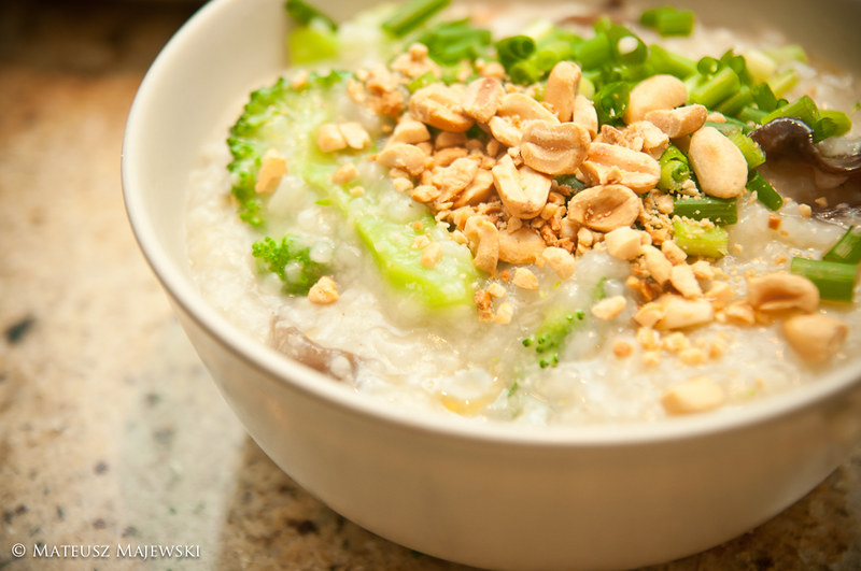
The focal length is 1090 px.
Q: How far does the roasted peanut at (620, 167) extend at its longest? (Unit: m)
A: 0.013 metres.
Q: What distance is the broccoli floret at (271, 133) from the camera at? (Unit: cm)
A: 20.8 centimetres.
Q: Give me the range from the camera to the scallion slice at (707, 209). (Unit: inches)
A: 7.2 inches.
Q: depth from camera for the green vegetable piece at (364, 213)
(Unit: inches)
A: 7.6 inches.
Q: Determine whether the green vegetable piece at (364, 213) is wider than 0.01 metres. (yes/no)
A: Yes.
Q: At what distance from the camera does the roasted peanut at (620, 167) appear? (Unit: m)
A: 0.186 metres.
